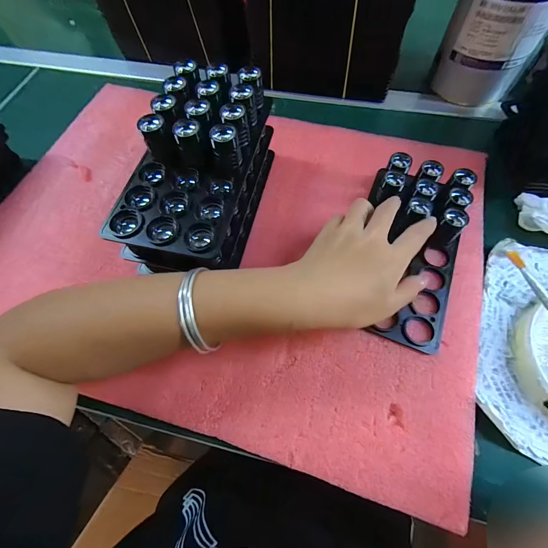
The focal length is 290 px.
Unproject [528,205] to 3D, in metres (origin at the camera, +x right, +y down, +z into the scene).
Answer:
(0.266, -0.072, 0.301)

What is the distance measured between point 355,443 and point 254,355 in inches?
4.15

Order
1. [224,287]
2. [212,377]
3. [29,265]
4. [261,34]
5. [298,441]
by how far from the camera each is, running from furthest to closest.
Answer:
[261,34], [29,265], [212,377], [298,441], [224,287]

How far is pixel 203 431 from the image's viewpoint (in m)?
0.233

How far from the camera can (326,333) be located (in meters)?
0.263

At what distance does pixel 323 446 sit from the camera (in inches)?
8.80

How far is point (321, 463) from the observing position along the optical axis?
21.9 centimetres

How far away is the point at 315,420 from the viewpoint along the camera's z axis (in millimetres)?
232

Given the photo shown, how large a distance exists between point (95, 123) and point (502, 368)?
543 millimetres

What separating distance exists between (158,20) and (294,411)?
1.819 feet

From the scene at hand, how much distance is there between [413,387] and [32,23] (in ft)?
3.499

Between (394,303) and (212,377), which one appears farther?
(212,377)

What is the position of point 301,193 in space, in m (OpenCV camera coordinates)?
(0.032, -0.093, 0.332)

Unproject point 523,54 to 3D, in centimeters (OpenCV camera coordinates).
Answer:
(30.1, -26.4, 34.7)

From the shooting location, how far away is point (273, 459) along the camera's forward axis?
0.222 m

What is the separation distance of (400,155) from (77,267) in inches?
13.99

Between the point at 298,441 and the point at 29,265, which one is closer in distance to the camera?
the point at 298,441

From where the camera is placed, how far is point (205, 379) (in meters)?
0.249

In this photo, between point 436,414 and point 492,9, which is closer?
point 436,414

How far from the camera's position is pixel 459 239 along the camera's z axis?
11.62 inches

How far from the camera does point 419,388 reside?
0.240 metres

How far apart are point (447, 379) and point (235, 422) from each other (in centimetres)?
17.9

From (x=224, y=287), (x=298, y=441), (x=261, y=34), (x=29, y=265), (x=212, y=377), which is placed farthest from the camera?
(x=261, y=34)
